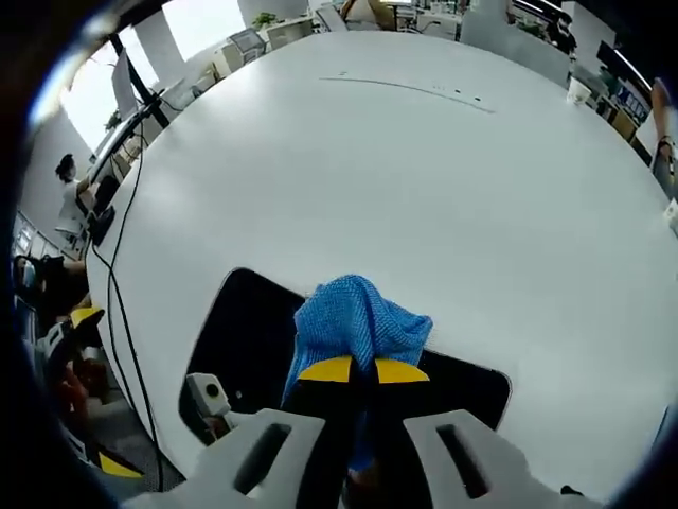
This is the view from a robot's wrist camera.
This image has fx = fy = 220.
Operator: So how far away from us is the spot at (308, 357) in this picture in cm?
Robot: 11.0 centimetres
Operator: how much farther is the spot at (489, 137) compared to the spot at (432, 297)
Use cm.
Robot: 6.0 centimetres
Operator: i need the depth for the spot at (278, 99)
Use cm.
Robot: 28.0 centimetres
